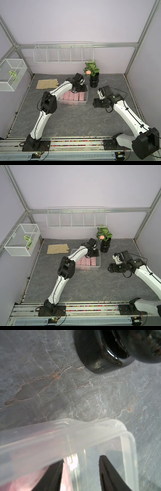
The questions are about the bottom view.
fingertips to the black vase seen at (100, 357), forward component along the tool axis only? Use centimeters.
6.7 cm
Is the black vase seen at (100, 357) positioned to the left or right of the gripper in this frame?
right
